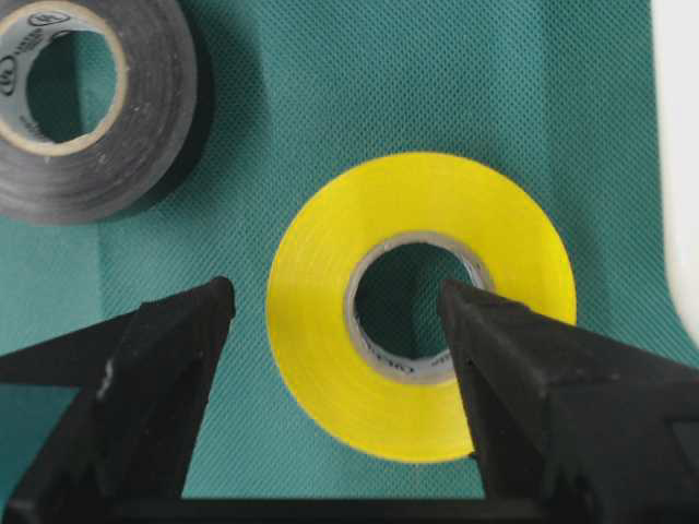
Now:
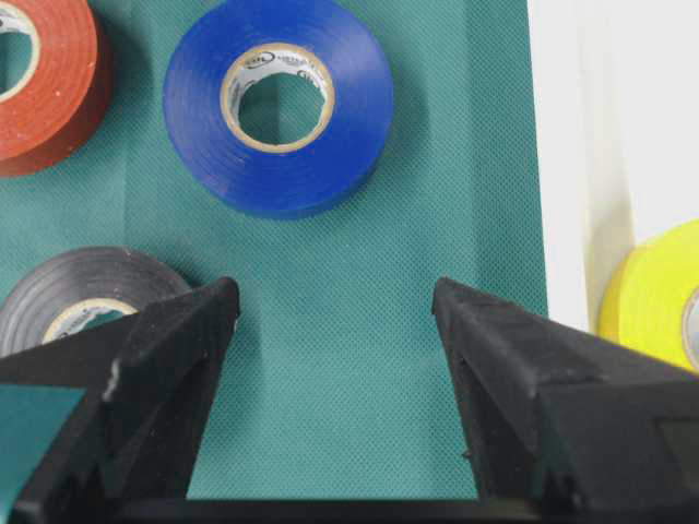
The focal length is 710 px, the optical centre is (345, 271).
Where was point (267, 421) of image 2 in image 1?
[274, 162]
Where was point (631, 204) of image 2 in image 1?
out of view
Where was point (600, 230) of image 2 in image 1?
out of view
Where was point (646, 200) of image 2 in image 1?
out of view
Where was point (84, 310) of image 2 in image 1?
[27, 21]
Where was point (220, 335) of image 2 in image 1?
on the gripper
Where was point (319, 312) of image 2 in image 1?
[332, 18]
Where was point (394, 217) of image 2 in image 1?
out of view
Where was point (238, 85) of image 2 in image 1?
out of view
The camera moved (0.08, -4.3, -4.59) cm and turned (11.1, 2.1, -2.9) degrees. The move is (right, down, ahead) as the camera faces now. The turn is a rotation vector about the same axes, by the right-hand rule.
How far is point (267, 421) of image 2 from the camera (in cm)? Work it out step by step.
In image 1: (274, 162)
Lens distortion: small
With the camera's turn undone = (274, 162) rotated by (-11.1, -2.1, 2.9) degrees = (251, 296)
Parallax in y = 296 - 421 = -125 px
Pixels from centre = 296 - 271 = 25 px
Depth = (focal length · move down - pixels from centre · move ahead) / parallax = (710 · (-4.3) - 25 · (-4.59)) / (-125) = (-3053 - (-114.75)) / (-125) = -2938.25 / (-125) = 23.5 cm
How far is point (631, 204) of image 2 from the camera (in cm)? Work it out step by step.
In image 1: out of view, so can't triangulate
Depth by eye ≈ 24.0 cm
